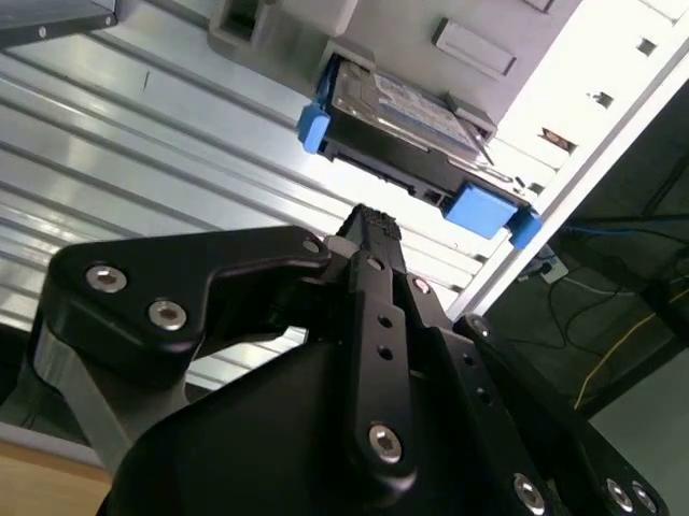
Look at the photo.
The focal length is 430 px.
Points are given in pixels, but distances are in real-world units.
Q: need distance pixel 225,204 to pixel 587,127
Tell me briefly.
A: As the crow flies, pixel 225,204 to pixel 587,127 is 11.9 inches.
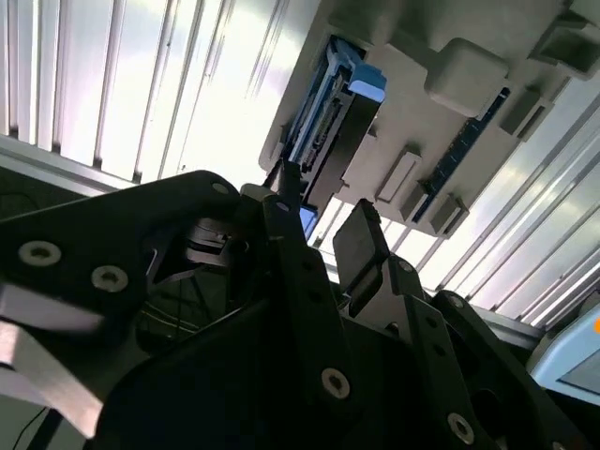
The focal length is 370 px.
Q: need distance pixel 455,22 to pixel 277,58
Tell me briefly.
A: As the crow flies, pixel 455,22 to pixel 277,58 is 5.6 inches.
